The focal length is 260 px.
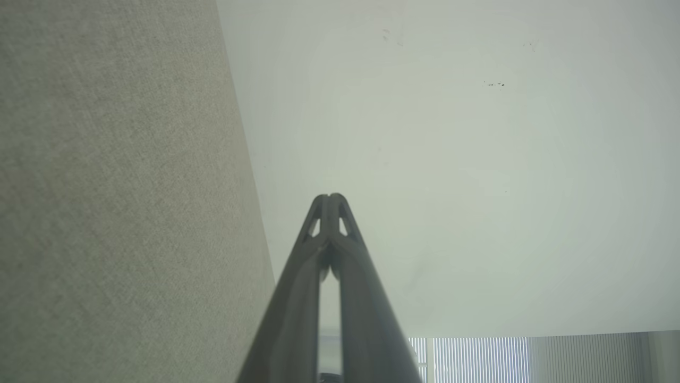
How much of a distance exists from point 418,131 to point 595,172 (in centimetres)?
53.2

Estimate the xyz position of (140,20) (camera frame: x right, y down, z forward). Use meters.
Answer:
(-0.139, -0.115, 0.175)

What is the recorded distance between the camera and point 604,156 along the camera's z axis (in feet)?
2.19

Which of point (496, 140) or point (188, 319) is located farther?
point (496, 140)

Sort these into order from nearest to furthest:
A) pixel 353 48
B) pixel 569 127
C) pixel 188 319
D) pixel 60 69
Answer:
pixel 60 69
pixel 188 319
pixel 353 48
pixel 569 127

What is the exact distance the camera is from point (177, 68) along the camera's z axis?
219 millimetres

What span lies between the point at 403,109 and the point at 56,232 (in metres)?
0.59

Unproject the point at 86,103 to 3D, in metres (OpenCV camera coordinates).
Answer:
(-0.141, -0.045, 0.139)

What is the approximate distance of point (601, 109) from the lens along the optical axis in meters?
0.60

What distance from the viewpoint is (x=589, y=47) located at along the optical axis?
1.716 feet

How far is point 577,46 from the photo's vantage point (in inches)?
20.57

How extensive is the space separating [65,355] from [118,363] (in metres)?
0.04

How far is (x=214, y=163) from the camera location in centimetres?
28.7

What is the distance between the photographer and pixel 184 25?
0.23 meters

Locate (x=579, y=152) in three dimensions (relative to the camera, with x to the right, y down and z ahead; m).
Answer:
(0.654, -0.084, 0.668)

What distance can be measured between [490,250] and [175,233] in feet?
3.00

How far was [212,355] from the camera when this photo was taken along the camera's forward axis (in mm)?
280

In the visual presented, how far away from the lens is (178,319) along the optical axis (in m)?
0.22

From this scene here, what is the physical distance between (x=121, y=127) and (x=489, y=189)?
2.662 ft

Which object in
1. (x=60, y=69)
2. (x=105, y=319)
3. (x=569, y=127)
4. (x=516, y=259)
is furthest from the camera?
(x=516, y=259)

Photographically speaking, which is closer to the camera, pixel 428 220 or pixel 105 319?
pixel 105 319

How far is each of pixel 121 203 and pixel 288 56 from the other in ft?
1.53

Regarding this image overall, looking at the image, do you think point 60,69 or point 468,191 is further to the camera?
point 468,191
